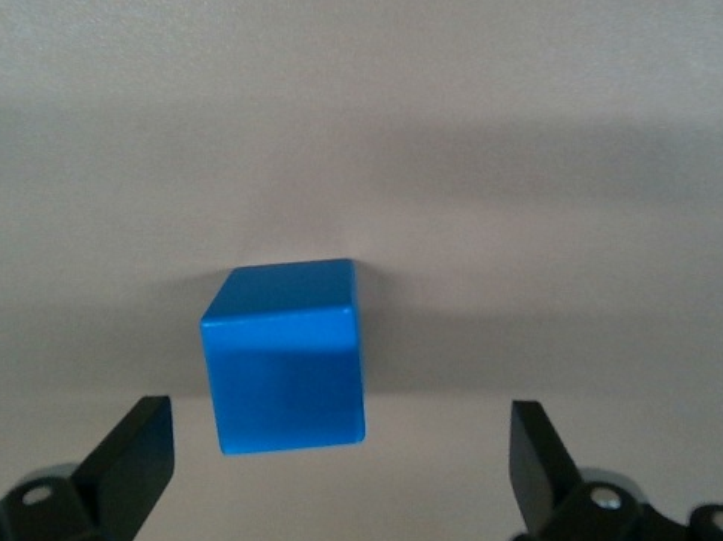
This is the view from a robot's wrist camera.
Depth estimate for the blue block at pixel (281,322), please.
The depth is 17.9 centimeters.

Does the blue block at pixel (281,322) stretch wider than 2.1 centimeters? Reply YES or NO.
YES

